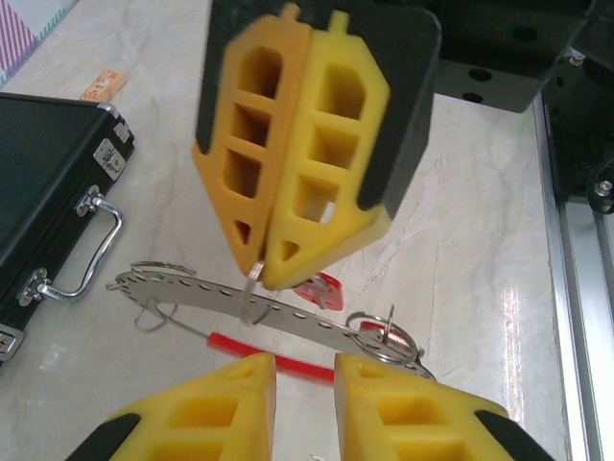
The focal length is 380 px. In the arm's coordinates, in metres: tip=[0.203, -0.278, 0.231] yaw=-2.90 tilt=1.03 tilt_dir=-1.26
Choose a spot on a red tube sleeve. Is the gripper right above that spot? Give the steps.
Red tube sleeve: at (305, 369)
Where the gripper would land: (338, 438)
Error right in the picture: about -0.023 m
Error up in the picture: about 0.048 m
Picture right, in the arm's axes = (cos(yaw), sin(yaw)) = (cos(-2.90), sin(-2.90)) = (-0.971, -0.239)
Picture up, in the arm's axes = (-sin(yaw), cos(yaw)) = (0.239, -0.971)
Move = error right * picture right + error up * picture up = -0.023 * (-0.971, -0.239) + 0.048 * (0.239, -0.971) = (0.034, -0.041) m
Target = tip + move = (0.203, -0.278) + (0.034, -0.041) = (0.237, -0.319) m
Length of the move = sqrt(0.034^2 + (-0.041)^2) = 0.053 m
Lined up (within 0.02 m)? 0.053 >= 0.02, so no
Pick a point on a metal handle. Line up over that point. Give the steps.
Metal handle: at (105, 246)
Where the gripper would land: (338, 438)
Error right in the picture: about -0.219 m
Error up in the picture: about 0.167 m
Picture right, in the arm's axes = (cos(yaw), sin(yaw)) = (cos(-2.90), sin(-2.90)) = (-0.971, -0.239)
Picture up, in the arm's axes = (-sin(yaw), cos(yaw)) = (0.239, -0.971)
Move = error right * picture right + error up * picture up = -0.219 * (-0.971, -0.239) + 0.167 * (0.239, -0.971) = (0.253, -0.110) m
Target = tip + move = (0.203, -0.278) + (0.253, -0.110) = (0.456, -0.388) m
Length of the move = sqrt(0.253^2 + (-0.110)^2) = 0.276 m
Lined up before moving (within 0.02 m)? 0.276 >= 0.02, so no
